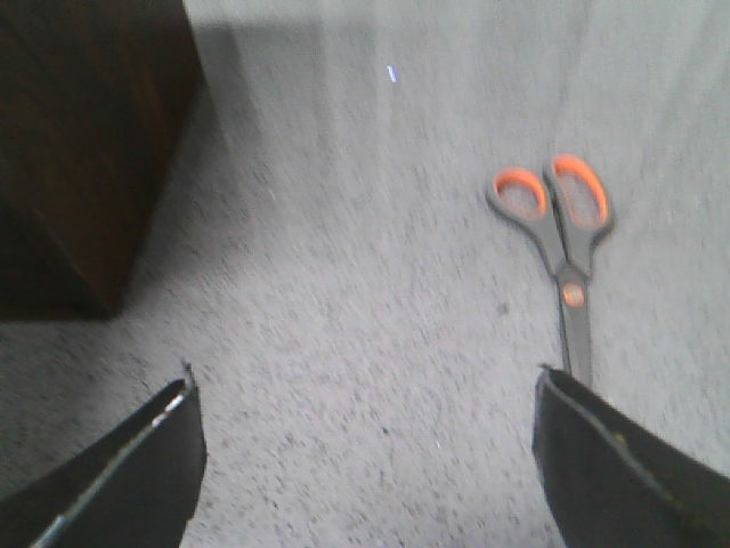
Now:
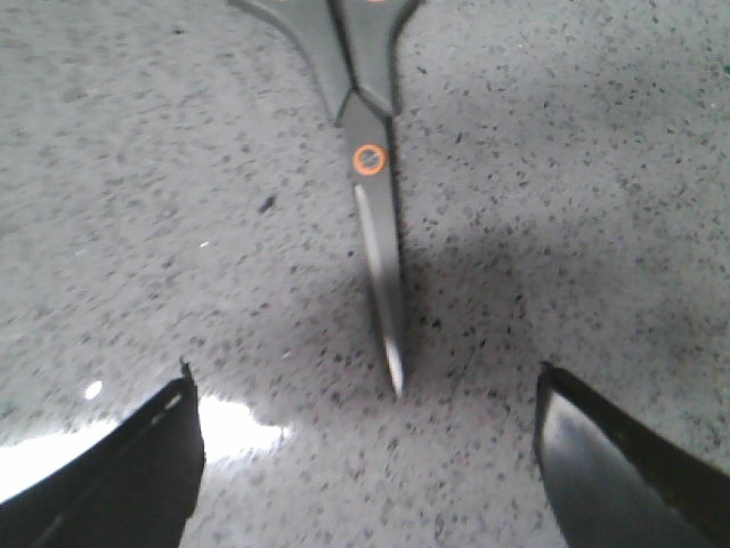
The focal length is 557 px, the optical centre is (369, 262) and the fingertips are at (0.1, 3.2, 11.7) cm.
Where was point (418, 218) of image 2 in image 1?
[600, 335]
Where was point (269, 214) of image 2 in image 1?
[503, 313]
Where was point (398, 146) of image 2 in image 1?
[590, 297]
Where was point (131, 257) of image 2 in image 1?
[416, 314]
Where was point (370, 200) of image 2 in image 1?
[571, 317]
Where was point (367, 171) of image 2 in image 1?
[571, 302]
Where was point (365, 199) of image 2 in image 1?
[568, 316]
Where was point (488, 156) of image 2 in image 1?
[650, 314]
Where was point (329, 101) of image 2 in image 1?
[551, 262]
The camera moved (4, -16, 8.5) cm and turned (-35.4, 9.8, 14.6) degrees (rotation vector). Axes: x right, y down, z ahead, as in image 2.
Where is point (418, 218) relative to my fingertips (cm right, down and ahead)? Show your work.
Same point in image 1: (600, 335)
Lens distortion: small
Corrected for the turn = (600, 335) rotated by (35.4, -9.8, -14.6) degrees = (483, -82)
Shift in y = -82 - 218 = -300 px
Pixels from centre = -82 - 262 = -344 px
Depth = (focal length * move down - pixels from centre * move ahead) / shift = (557 * (-16) - (-344) * 8.5) / (-300) = (-8912 - (-2924)) / (-300) = -5988 / (-300) = 20.0 cm
Right of the camera = (x - centre x) * depth / focal length = (418 - 369) * 20.0 / 557 = 1.8 cm
Down from the camera = (y - centre y) * depth / focal length = (218 - 262) * 20.0 / 557 = -1.6 cm
From the fingertips = (right, down, depth) - fingertips = (1.8, -1.6, 20.0) - (0.1, 3.2, 11.7) = (1.7, -4.8, 8.3) cm
If I closed now, would that point be between the fingertips? no
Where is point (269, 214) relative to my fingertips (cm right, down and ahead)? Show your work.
Same point in image 1: (503, 313)
Lens distortion: small
Corrected for the turn = (503, 313) rotated by (35.4, -9.8, -14.6) degrees = (377, -85)
Shift in y = -85 - 214 = -299 px
Pixels from centre = -85 - 262 = -347 px
Depth = (focal length * move down - pixels from centre * move ahead) / shift = (557 * (-16) - (-347) * 8.5) / (-299) = (-8912 - (-2949.5)) / (-299) = -5962.5 / (-299) = 19.9 cm
Right of the camera = (x - centre x) * depth / focal length = (269 - 369) * 19.9 / 557 = -3.6 cm
Down from the camera = (y - centre y) * depth / focal length = (214 - 262) * 19.9 / 557 = -1.7 cm
From the fingertips = (right, down, depth) - fingertips = (-3.6, -1.7, 19.9) - (0.1, 3.2, 11.7) = (-3.7, -4.9, 8.2) cm
If I closed now, would that point be between the fingertips? no
